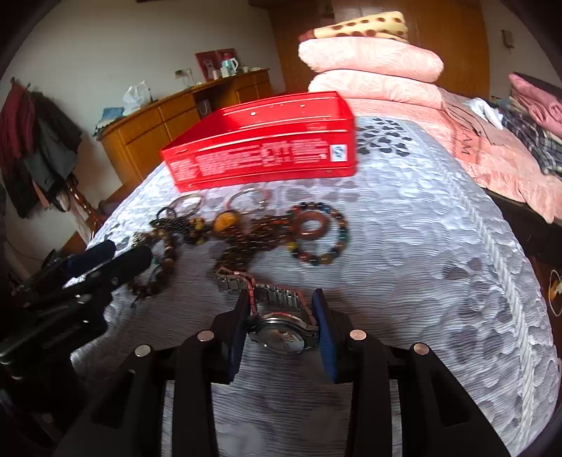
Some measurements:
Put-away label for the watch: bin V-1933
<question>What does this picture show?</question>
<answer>A black gripper is next to a watch in a bedroom, with bracelets and a red container on a grey patterned cover and folded pink bedding behind.</answer>
<question>Is the red tin at (260, 155) less than 10 cm away from where the picture was taken? Reply YES or NO.</question>
<answer>NO</answer>
<question>How far apart, point to point, are the wristwatch at (281, 334) and pixel (323, 147)?</question>
<answer>distance from the wristwatch at (281, 334) to pixel (323, 147) is roughly 18.7 cm</answer>
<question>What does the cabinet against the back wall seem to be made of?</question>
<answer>Wood</answer>
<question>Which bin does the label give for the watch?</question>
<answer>Bin V-1933</answer>
